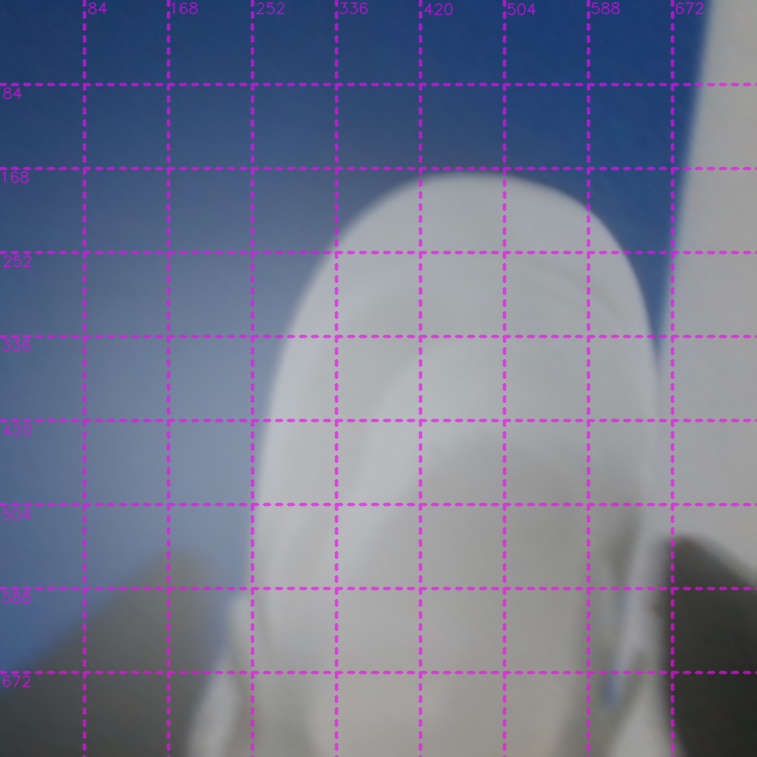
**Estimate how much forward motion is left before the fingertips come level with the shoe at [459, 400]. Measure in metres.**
0.006

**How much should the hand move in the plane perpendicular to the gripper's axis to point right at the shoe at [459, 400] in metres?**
right 0.003 / up 0.026

